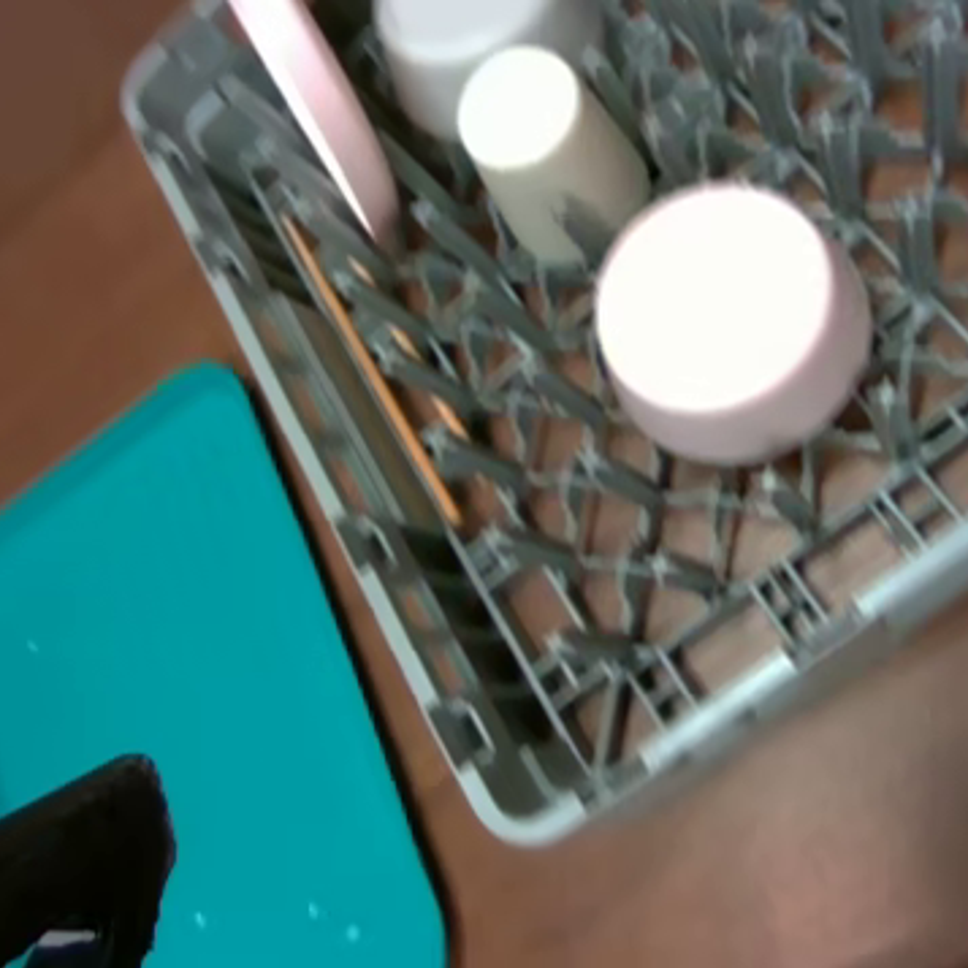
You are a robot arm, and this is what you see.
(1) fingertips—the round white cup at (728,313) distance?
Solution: 28.0 cm
